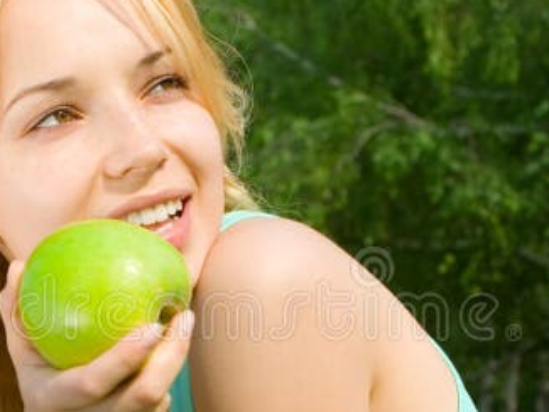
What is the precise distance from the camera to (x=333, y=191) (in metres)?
17.2

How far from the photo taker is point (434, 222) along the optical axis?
63.3ft

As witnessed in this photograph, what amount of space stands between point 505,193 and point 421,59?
3439 millimetres

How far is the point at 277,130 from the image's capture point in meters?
16.8

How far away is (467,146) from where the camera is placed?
18012 millimetres

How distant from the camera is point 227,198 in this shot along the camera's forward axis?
292 centimetres

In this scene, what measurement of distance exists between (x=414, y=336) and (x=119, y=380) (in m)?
0.65

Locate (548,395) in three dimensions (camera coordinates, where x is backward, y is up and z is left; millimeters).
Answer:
(-28271, -4379, -6311)

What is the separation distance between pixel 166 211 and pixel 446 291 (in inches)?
730

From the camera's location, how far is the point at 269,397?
1.86 m

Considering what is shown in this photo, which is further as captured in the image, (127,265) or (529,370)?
(529,370)

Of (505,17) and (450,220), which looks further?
(450,220)

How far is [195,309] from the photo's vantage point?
6.79 ft

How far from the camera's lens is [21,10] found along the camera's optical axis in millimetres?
2343

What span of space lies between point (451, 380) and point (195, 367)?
0.57m

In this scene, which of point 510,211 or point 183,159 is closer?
point 183,159

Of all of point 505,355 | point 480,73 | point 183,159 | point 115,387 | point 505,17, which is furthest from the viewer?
point 505,355

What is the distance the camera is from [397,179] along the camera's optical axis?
18.0m

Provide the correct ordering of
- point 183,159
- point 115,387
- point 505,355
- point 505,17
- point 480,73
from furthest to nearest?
1. point 505,355
2. point 480,73
3. point 505,17
4. point 183,159
5. point 115,387

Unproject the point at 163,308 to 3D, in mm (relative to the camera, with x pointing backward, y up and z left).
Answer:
(-1902, -158, 172)

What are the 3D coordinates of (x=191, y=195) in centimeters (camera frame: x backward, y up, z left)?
(-226, 2, 15)

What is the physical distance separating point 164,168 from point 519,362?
2499 centimetres

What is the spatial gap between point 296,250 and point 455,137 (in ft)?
51.3
